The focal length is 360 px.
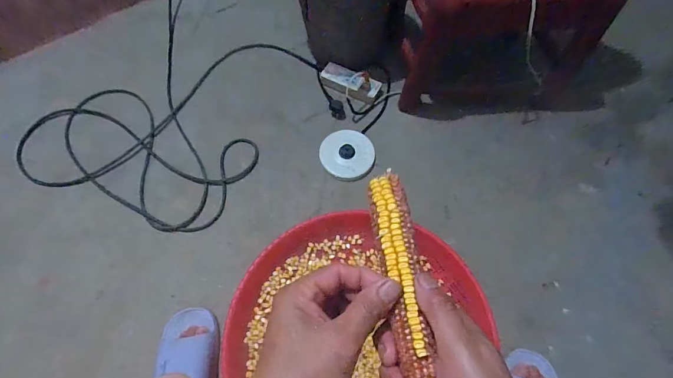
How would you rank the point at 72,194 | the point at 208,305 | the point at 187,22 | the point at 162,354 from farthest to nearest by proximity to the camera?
the point at 187,22, the point at 72,194, the point at 208,305, the point at 162,354

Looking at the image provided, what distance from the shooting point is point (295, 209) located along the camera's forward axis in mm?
776

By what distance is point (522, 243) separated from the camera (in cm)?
76.3

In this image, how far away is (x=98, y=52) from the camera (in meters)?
1.051

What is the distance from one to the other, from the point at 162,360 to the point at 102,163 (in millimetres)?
494

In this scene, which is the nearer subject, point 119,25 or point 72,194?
point 72,194

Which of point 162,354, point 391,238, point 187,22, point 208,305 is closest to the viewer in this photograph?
point 391,238

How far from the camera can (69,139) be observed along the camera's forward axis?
0.843 meters

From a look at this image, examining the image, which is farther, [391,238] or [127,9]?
[127,9]

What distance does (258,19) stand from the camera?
3.451ft

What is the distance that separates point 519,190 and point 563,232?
12.0 centimetres

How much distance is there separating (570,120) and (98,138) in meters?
1.099

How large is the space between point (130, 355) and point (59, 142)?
518mm

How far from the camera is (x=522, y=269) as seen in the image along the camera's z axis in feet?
2.455

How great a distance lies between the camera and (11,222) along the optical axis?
77.2 cm

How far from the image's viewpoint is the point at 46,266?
0.738 m

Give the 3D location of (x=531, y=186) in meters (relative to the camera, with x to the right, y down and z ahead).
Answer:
(0.424, -0.004, 0.793)

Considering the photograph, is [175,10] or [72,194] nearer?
[72,194]

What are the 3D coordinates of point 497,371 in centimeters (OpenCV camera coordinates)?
(9.7, 11.0, 22.0)

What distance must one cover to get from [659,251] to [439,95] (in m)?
0.579

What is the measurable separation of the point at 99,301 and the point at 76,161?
335 mm

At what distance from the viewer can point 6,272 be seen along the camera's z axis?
0.741 metres

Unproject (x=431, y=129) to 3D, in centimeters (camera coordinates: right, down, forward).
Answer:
(23.0, -14.4, 88.4)
